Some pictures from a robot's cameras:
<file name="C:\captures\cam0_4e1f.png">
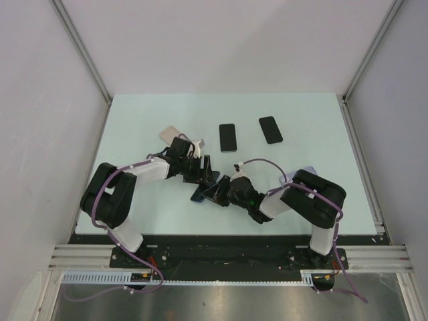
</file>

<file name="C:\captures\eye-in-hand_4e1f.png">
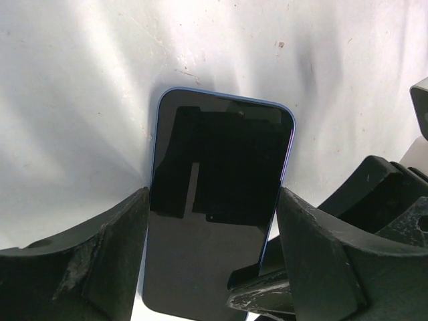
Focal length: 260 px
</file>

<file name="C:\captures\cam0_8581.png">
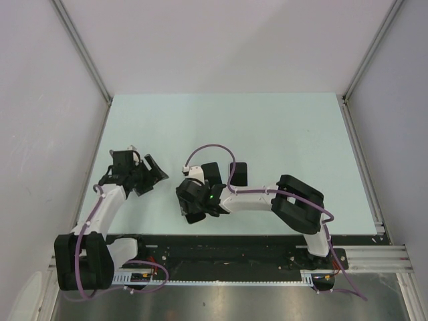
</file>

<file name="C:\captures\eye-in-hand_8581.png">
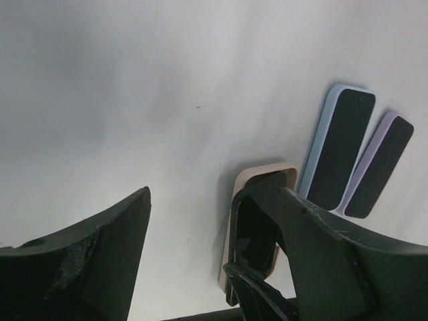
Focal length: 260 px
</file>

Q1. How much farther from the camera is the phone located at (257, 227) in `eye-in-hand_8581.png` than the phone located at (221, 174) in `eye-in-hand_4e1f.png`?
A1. 4.3 inches

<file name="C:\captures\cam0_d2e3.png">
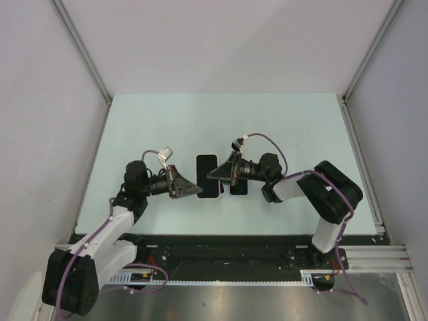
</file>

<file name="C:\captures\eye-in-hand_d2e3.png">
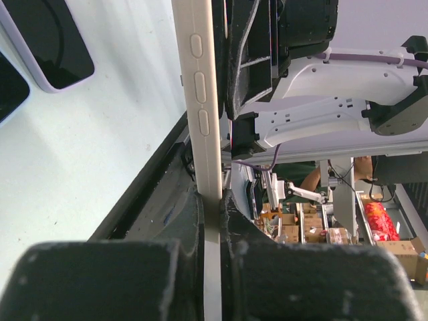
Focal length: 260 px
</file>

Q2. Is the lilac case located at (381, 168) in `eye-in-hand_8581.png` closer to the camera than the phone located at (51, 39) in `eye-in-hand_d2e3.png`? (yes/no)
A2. No

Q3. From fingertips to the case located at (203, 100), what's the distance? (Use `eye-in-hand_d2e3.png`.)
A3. 2.6 inches

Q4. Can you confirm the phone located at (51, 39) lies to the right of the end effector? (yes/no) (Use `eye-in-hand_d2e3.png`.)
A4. No

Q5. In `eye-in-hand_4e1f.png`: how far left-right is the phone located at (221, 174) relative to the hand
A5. Right 0.2 inches

